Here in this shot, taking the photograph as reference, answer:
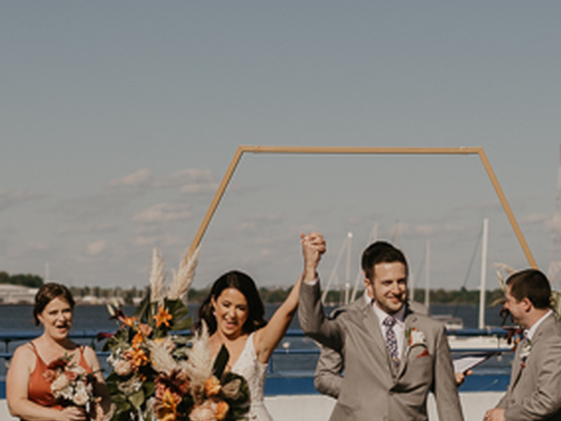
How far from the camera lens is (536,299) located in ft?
23.8

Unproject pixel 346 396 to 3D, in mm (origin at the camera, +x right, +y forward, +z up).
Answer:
(340, 6699, -954)

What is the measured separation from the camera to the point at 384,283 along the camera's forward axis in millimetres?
6715

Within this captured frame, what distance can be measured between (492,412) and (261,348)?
156 cm

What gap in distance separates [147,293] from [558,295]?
2.47 meters

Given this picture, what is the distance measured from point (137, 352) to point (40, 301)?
1072 millimetres

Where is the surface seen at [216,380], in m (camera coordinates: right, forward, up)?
(-0.32, 6.42, -0.84)

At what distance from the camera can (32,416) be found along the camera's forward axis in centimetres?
731

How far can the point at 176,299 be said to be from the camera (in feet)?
22.6

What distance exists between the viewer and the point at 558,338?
7.13 metres

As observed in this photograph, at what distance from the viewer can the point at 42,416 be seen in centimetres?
729

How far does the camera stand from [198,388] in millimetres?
6423

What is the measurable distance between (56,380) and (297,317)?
144 centimetres

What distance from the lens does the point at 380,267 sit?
22.2 ft

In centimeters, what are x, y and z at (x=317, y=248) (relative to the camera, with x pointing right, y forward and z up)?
(17, 628, -18)

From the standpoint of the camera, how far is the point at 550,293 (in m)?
7.33
